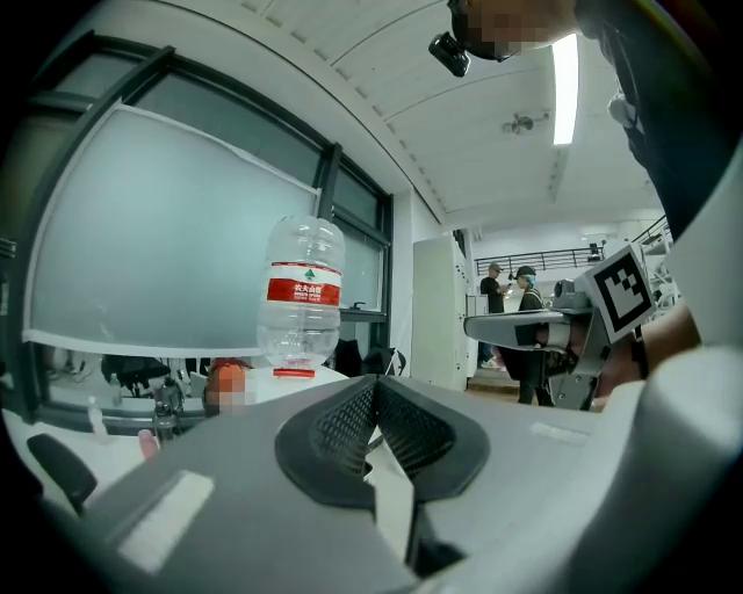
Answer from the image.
The span of the bottle at x=305, y=254 from edge to edge is 19.5cm.
The z-distance from the camera to the bottle at x=305, y=254 is 41.7cm.
